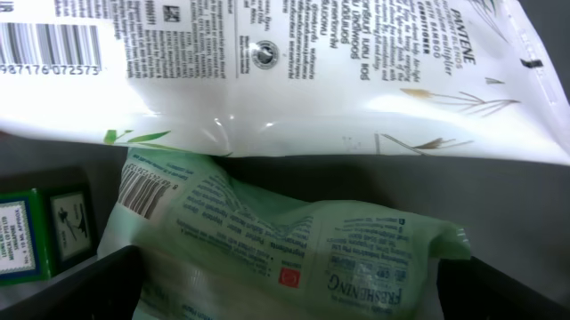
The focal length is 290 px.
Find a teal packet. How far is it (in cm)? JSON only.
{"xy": [256, 254], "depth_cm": 8.6}
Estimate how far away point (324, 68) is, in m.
0.088
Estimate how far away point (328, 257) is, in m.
0.083
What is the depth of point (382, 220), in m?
0.087
